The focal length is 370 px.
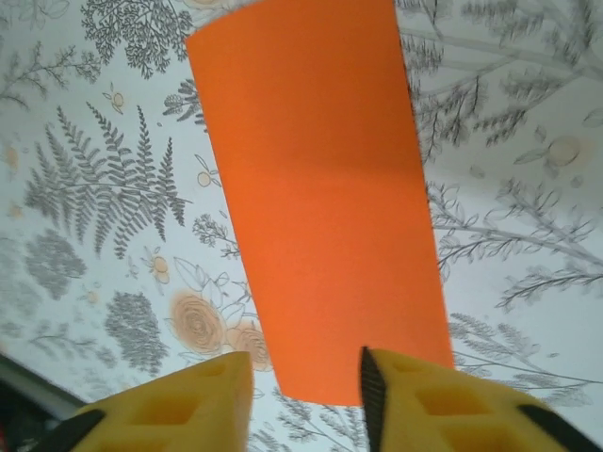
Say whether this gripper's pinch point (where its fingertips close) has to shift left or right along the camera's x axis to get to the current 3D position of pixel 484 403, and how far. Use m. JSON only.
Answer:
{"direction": "right", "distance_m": 0.030}

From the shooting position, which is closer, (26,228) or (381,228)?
(381,228)

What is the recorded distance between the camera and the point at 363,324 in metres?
0.172

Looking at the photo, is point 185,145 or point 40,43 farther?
point 40,43

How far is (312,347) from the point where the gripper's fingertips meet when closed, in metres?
0.095

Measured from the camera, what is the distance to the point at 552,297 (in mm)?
139

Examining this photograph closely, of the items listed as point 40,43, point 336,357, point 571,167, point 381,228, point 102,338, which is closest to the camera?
point 571,167

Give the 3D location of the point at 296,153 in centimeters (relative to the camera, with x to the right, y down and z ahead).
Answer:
(-0.4, -3.2, 16.4)

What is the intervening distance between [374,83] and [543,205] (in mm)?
79

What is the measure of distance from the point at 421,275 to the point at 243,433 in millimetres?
106

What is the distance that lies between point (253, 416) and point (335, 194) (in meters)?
0.150

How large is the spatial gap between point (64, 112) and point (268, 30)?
0.159m

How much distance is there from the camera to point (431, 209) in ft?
0.495

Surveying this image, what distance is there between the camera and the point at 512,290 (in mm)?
145

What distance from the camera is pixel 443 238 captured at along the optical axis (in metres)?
0.151

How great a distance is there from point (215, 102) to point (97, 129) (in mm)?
97

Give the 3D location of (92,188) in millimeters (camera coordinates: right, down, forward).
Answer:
(-139, -24, 239)

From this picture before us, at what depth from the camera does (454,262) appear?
0.497ft

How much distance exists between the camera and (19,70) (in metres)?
0.244

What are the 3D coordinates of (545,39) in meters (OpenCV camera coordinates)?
(0.081, -0.063, 0.123)

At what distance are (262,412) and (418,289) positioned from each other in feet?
0.416

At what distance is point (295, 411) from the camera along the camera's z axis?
0.207m

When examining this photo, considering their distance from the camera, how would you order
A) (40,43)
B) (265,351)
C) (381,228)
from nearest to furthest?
(381,228) → (265,351) → (40,43)

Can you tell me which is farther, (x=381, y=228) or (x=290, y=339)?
(x=290, y=339)

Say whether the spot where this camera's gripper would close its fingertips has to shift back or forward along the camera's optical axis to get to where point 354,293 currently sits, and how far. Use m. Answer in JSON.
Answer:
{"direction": "forward", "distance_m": 0.075}

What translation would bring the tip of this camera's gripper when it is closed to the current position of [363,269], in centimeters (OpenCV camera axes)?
(2.5, -1.6, 7.1)

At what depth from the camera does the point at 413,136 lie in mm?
147
